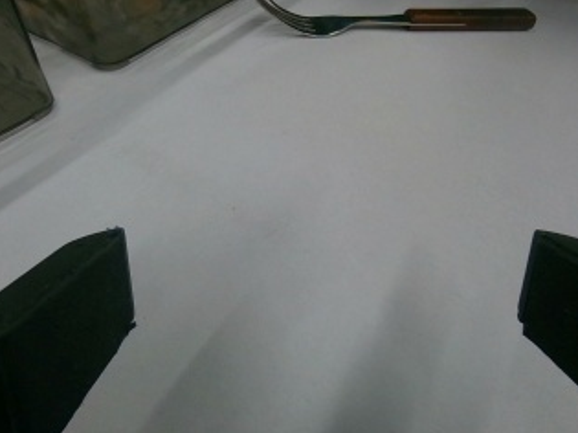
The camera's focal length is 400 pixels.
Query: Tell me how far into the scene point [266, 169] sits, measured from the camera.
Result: About 17.3 cm.
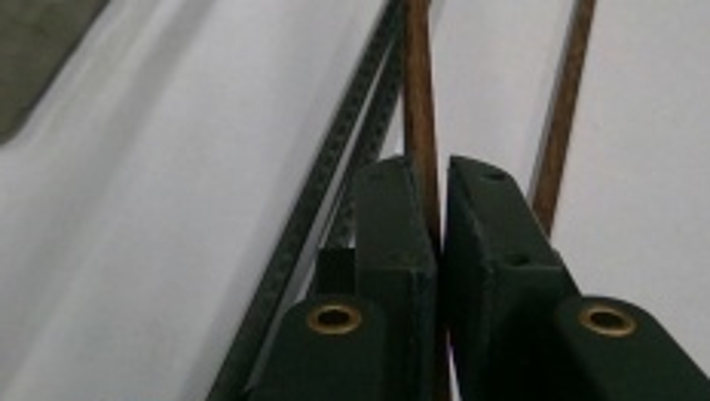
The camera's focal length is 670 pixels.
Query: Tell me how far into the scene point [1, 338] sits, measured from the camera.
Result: About 15.1 cm.
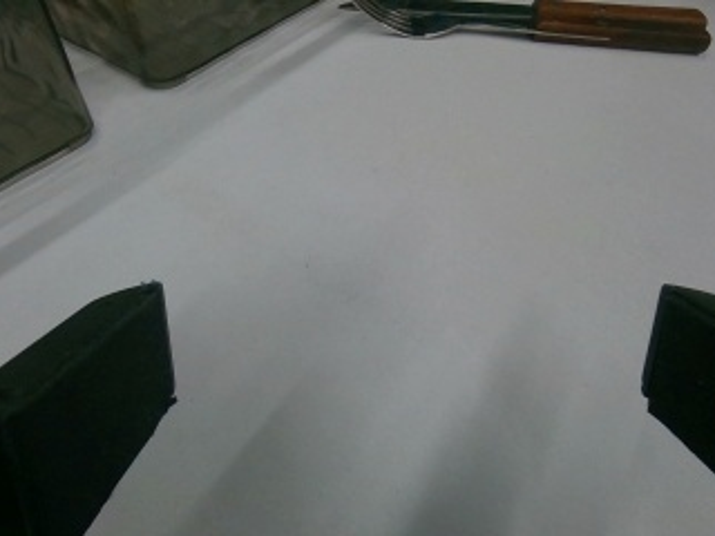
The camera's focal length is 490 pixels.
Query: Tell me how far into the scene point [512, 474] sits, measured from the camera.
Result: About 12.1 cm.
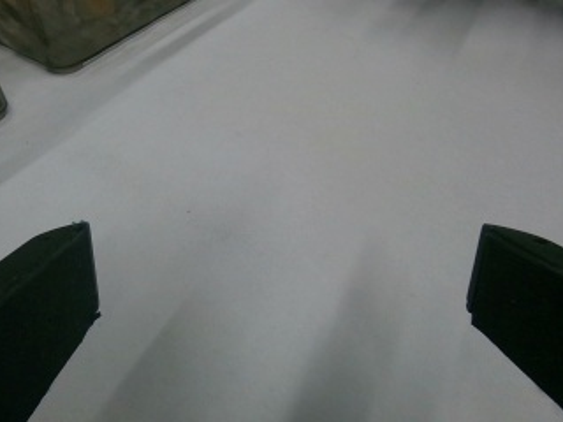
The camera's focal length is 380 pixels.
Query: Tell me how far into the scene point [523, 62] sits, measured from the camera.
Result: About 27.8 cm.
